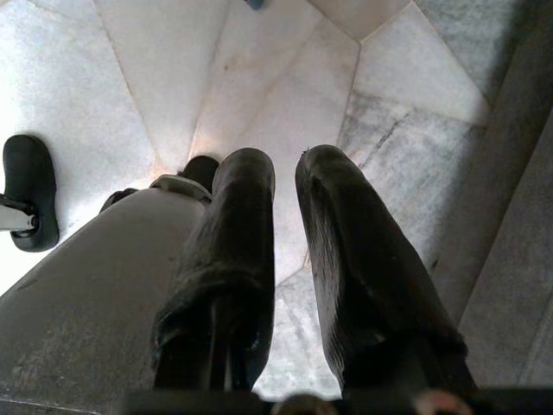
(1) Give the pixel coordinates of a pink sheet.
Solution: no pink sheet visible
(2) What is the depth value of the spot at pixel [520, 305]? Say it as you would aloud.
Solution: forty-three centimetres
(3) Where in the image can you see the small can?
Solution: not found
(4) How far from the spot at pixel [389, 74] is the spot at pixel [192, 113]? Say it as you would aloud.
Solution: thirty-five centimetres
(5) Estimate the distance from the camera to the tiled floor at [260, 70]. Say it as you would aloud.
Solution: fifty-nine centimetres
